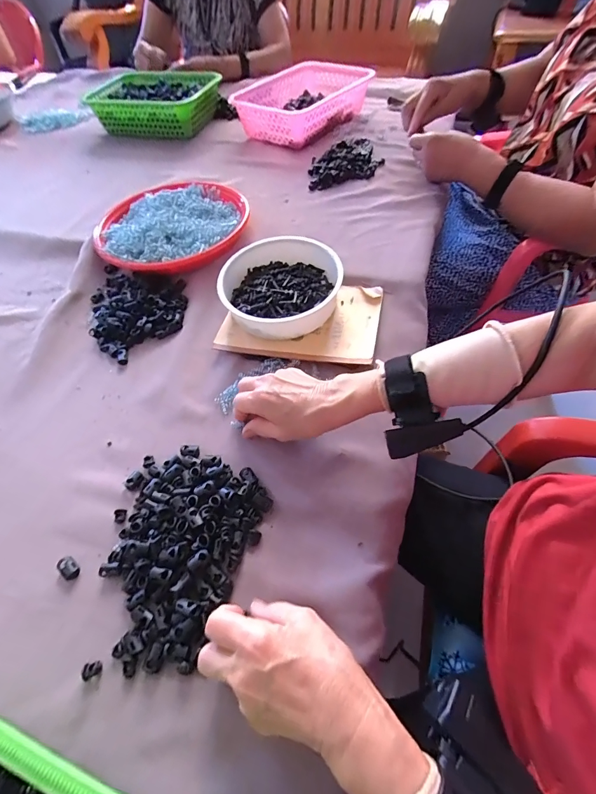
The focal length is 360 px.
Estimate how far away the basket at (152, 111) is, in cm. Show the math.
Opposite edges: (83, 101), (218, 101)
Physical size ≈ 32.5 cm
Apparent size = 218 - 83 = 135 px
Distance = focal length * physical size / apparent size = 360 * 32.5 / 135 = 86.7 cm
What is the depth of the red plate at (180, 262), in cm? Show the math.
Opposite edges: (92, 239), (249, 216)
Physical size ≈ 26.6 cm
Apparent size = sqrt((249 - 92)^2 + (239 - 216)^2) = 159 px
Distance = focal length * physical size / apparent size = 360 * 26.6 / 159 = 60.2 cm
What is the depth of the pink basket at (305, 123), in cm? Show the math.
Opposite edges: (245, 133), (373, 69)
Physical size ≈ 32.6 cm
Apparent size = sqrt((373 - 245)^2 + (133 - 69)^2) = 143 px
Distance = focal length * physical size / apparent size = 360 * 32.6 / 143 = 82.1 cm
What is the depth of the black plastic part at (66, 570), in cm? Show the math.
Opposite edges: (60, 558), (76, 579)
Physical size ≈ 2.4 cm
Apparent size = sqrt((76 - 60)^2 + (579 - 558)^2) = 26 px
Distance = focal length * physical size / apparent size = 360 * 2.4 / 26 = 33.2 cm
